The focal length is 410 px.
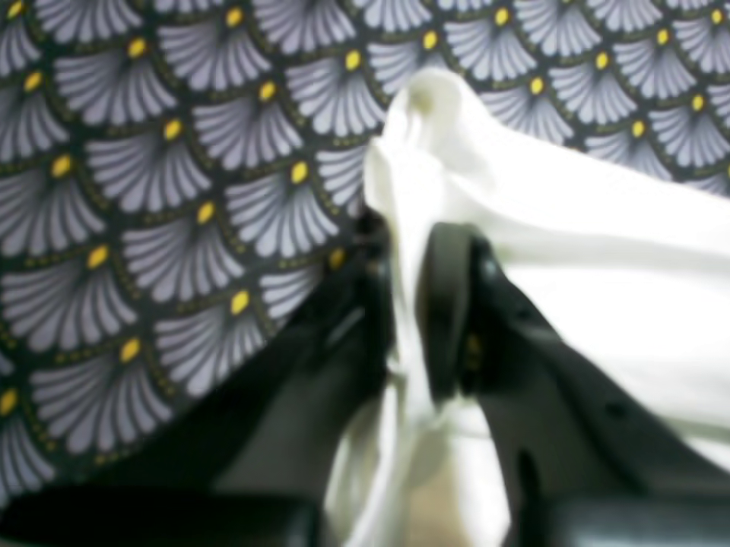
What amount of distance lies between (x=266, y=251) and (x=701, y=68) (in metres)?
0.161

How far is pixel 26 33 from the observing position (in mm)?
126

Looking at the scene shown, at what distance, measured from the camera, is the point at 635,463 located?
0.157ft

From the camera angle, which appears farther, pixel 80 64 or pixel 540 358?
pixel 80 64

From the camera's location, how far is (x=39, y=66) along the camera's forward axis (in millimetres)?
124

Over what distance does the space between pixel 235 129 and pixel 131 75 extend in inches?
1.26

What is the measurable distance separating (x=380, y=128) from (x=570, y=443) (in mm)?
99

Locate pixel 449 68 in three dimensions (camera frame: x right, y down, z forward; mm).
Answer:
(27, -65, 129)

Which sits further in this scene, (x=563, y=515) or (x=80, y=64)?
(x=80, y=64)

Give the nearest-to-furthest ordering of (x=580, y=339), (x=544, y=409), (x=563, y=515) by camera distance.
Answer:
(x=563, y=515) < (x=544, y=409) < (x=580, y=339)

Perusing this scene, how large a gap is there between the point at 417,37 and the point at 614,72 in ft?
0.225

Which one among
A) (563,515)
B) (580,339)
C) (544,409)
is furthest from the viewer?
(580,339)

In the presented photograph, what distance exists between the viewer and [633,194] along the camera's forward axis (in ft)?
0.389

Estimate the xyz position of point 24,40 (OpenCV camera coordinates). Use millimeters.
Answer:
(-93, -64, 125)

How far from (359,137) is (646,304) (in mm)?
100

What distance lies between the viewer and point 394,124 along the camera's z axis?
0.124 meters

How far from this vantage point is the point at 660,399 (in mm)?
109

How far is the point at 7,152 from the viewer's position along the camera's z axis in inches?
4.75

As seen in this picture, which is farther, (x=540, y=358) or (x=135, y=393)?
(x=135, y=393)

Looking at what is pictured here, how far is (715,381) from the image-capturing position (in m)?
0.110

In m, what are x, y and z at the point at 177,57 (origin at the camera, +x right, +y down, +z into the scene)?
(-0.053, -0.062, 0.126)

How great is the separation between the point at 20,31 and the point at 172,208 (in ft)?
0.214

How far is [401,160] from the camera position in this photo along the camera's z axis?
117mm
